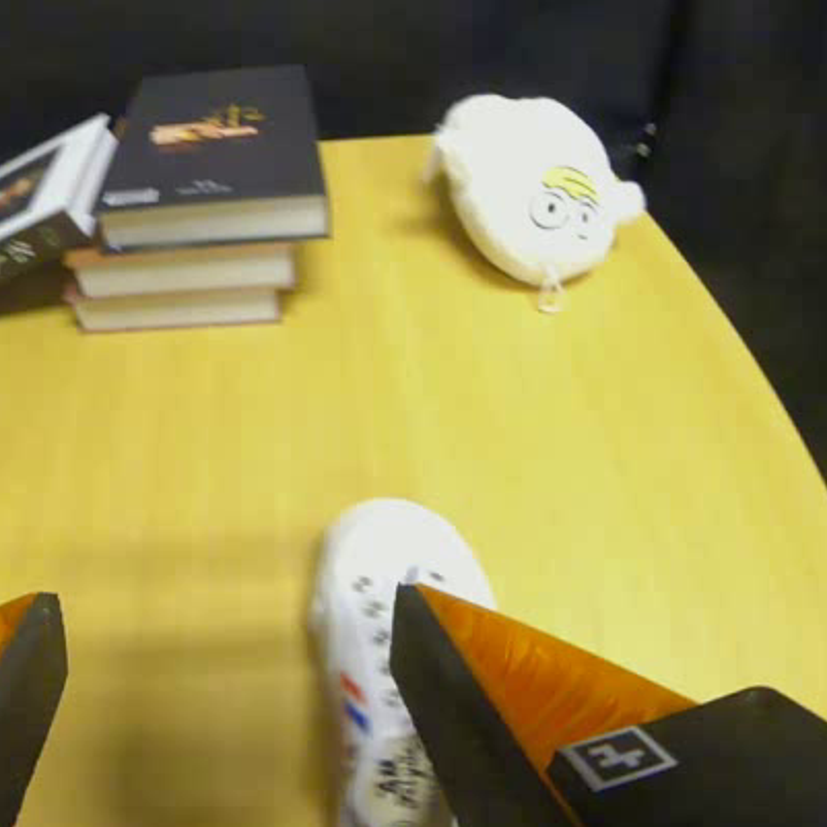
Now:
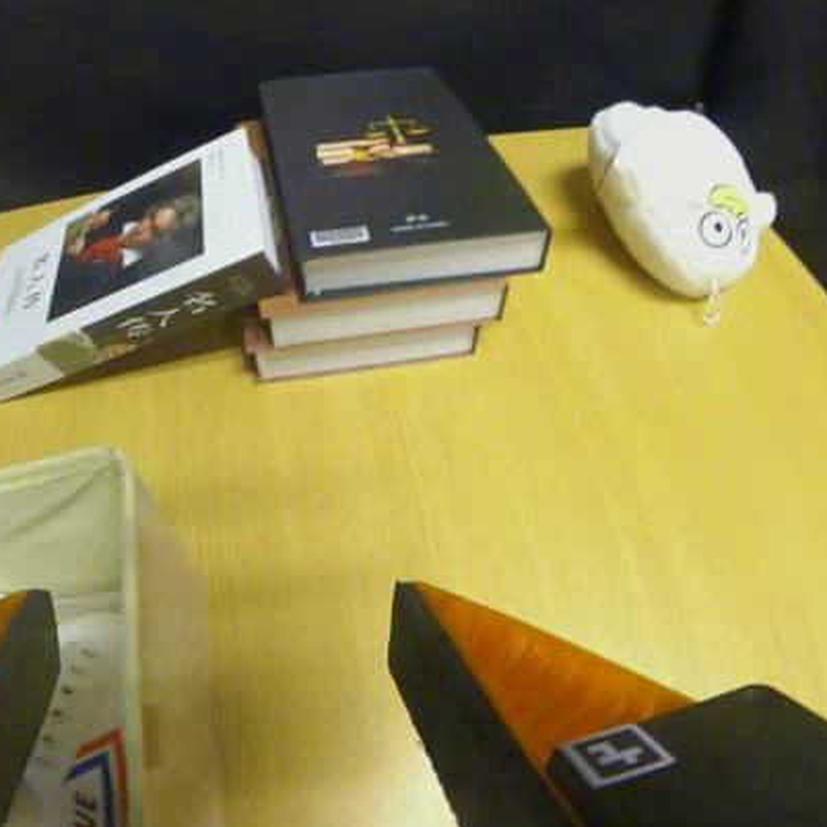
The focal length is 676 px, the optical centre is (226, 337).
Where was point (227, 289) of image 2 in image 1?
[42, 241]
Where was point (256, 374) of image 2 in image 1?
[80, 325]
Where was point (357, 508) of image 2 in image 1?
[126, 447]
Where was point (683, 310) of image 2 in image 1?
[522, 297]
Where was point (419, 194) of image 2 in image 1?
[223, 167]
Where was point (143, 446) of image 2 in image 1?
out of view
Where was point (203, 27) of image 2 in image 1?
[120, 33]
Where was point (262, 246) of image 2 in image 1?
[70, 205]
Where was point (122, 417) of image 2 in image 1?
out of view
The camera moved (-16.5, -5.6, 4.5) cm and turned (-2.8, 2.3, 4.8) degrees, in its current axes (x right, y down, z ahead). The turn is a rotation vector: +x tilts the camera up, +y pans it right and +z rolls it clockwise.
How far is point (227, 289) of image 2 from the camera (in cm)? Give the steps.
Same point in image 1: (42, 241)
Lens distortion: too large to triangulate
Estimated depth: about 43.0 cm
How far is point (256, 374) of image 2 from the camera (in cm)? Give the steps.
Same point in image 1: (80, 325)
Lens distortion: small
Without the rotation = (80, 325) rotated by (2.8, -2.3, -4.8) degrees = (49, 305)
Parallax in x = 49 - 256 = -207 px
Pixels from centre = 49 - 226 = -177 px
Depth = (focal length * move right - pixels from centre * move ahead) / parallax = (676 * (-16.5) - (-177) * 4.5) / (-207) = (-11154 - (-796.5)) / (-207) = -10357.5 / (-207) = 50.0 cm
